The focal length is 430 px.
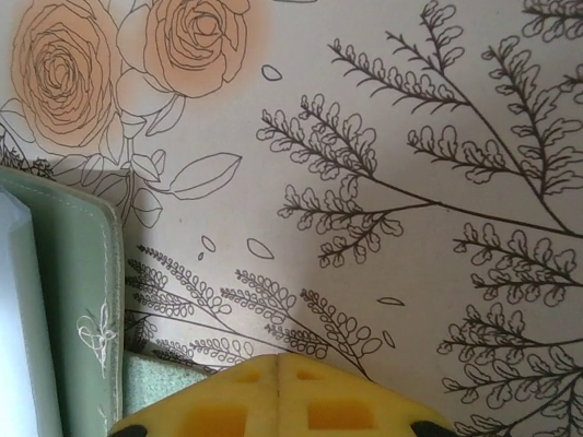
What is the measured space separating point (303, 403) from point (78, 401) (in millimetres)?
77

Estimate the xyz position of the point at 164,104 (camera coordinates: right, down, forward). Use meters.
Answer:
(-0.029, -0.026, 0.095)

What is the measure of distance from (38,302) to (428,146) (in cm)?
9.9

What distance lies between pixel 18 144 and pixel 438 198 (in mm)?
113

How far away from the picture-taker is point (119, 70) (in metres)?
0.098

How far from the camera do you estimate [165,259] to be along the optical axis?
0.104 m

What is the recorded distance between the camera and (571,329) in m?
0.073

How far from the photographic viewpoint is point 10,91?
11.4cm

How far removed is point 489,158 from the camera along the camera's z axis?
7.3cm

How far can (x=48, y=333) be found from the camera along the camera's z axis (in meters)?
0.112

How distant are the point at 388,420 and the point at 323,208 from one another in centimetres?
3.9

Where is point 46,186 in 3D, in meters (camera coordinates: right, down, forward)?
(-0.063, -0.008, 0.106)

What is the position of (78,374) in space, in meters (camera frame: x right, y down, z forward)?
(-0.057, 0.041, 0.111)

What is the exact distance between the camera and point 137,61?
9.6cm

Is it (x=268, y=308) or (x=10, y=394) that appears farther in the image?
(x=10, y=394)

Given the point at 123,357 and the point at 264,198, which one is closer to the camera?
the point at 264,198

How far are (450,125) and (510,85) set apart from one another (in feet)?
0.035

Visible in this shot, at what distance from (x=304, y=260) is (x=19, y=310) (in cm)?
7.7

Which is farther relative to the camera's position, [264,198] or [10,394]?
[10,394]

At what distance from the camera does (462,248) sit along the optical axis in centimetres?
7.7

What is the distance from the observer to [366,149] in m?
0.080
